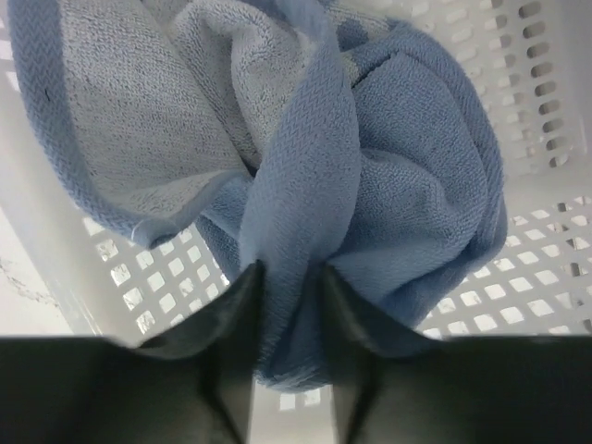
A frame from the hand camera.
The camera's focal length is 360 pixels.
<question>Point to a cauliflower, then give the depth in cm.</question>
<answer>not in this picture</answer>
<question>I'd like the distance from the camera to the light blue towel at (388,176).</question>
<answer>14 centimetres</answer>
